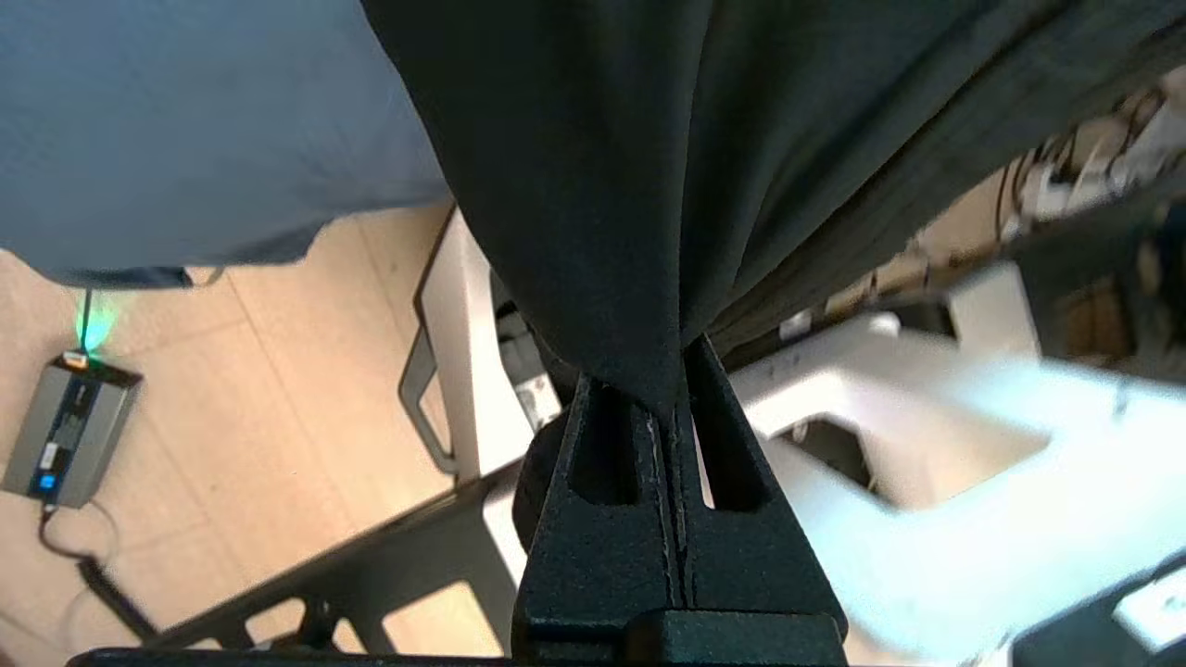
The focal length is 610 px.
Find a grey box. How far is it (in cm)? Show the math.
Location: (65, 427)
Edge pixels: (42, 500), (100, 358)
Apparent size = sqrt((100 - 42)^2 + (500 - 358)^2) = 153 px
Physical size: about 22.2 cm
Distance = focal length * physical size / apparent size = 610 * 22.2 / 153 = 88.5 cm
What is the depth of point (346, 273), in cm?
85.6
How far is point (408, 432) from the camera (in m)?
0.981
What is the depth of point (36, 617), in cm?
92.8
